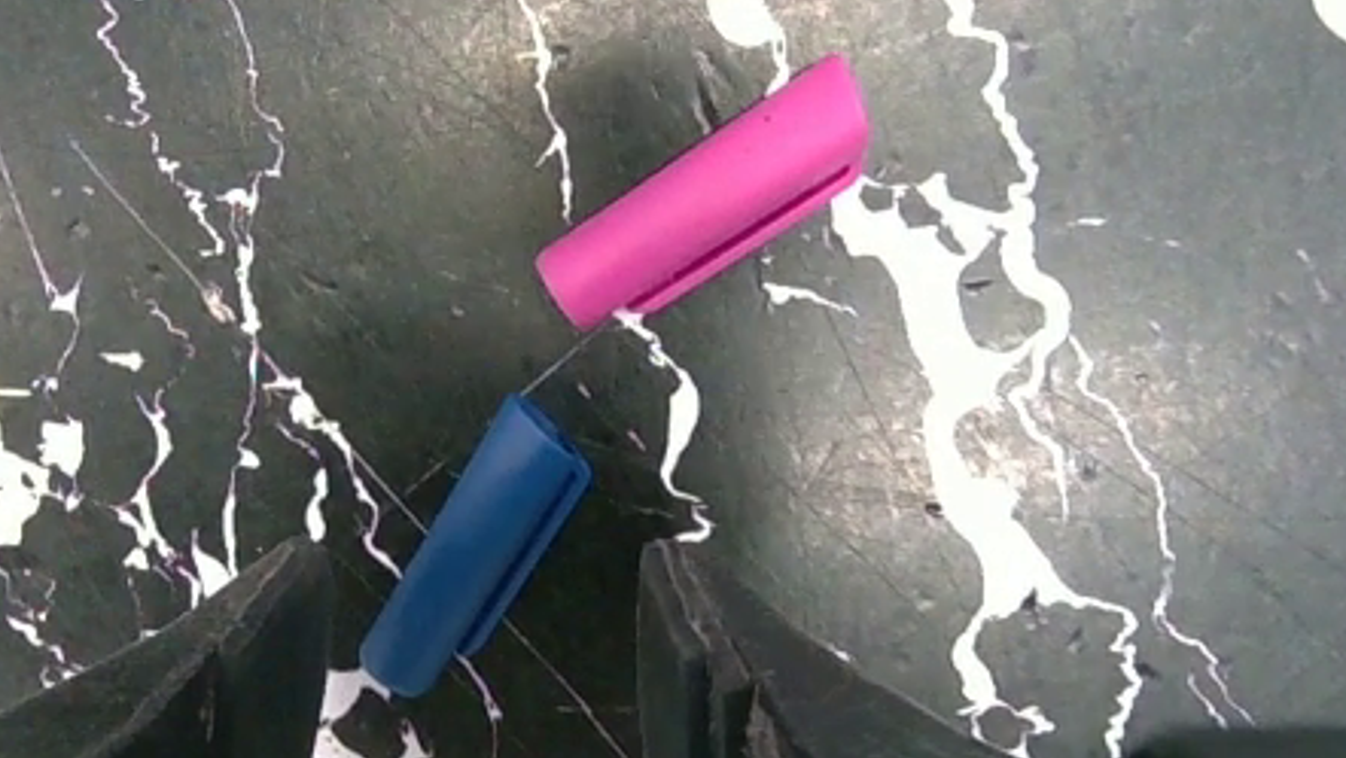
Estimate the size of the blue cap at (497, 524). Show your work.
Real size ≈ 4.2 cm
Edge pixels: (396, 694), (556, 427)
Size in the image = √((556 - 396)² + (694 - 427)²) = 311 px
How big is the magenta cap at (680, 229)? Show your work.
Real size ≈ 4.1 cm
Edge pixels: (565, 309), (863, 104)
Size in the image = √((863 - 565)² + (309 - 104)²) = 362 px
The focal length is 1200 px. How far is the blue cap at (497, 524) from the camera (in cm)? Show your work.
Depth = focal length × real size / size in the image = 1200 × 4.2 / 311 = 16.2 cm
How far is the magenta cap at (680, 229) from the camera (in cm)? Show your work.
Depth = focal length × real size / size in the image = 1200 × 4.1 / 362 = 13.6 cm
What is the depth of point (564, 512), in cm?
15.4
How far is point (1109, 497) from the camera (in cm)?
15.3
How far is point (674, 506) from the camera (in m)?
0.157
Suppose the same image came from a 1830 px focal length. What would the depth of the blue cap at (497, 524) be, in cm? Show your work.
Depth = focal length × real size / size in the image = 1830 × 4.2 / 311 = 24.7 cm
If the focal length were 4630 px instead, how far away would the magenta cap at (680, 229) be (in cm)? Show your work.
Depth = focal length × real size / size in the image = 4630 × 4.1 / 362 = 52.4 cm
